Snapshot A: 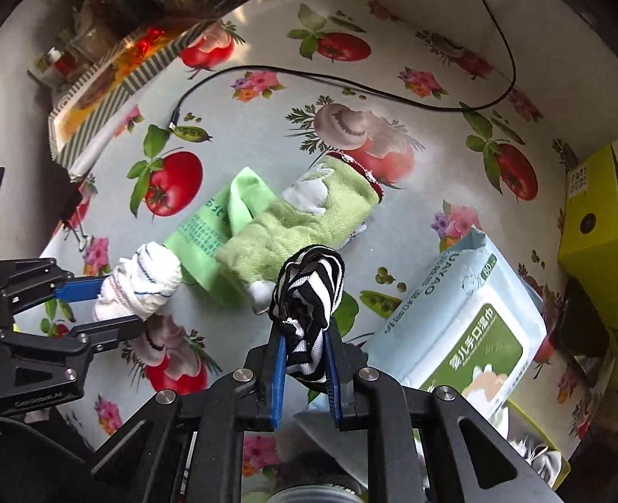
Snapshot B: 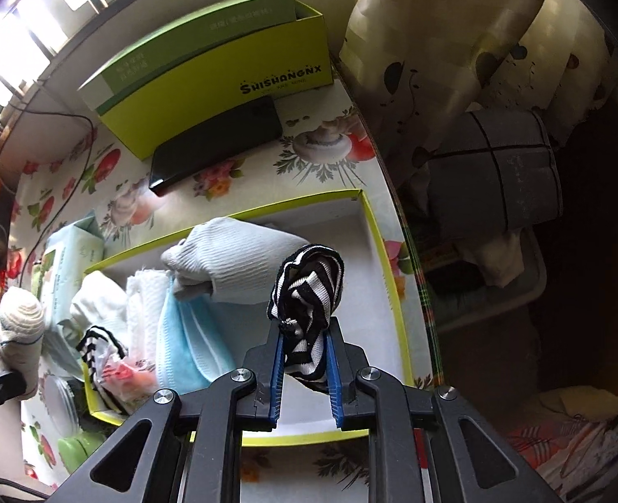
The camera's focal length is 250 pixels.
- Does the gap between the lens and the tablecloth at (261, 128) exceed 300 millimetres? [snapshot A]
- nope
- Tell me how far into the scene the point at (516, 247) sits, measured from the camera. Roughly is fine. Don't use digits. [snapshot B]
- three hundred seventy-five millimetres
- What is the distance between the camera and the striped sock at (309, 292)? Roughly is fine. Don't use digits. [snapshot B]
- one hundred three millimetres
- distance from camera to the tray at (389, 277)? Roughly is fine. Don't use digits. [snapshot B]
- one hundred forty-six millimetres
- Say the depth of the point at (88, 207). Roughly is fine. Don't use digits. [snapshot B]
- two hundred seventy-four millimetres
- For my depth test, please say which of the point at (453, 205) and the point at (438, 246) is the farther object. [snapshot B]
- the point at (438, 246)
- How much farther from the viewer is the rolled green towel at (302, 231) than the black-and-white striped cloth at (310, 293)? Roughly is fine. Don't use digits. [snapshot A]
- forty-six millimetres
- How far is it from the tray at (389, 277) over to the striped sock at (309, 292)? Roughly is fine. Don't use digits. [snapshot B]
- sixty-four millimetres
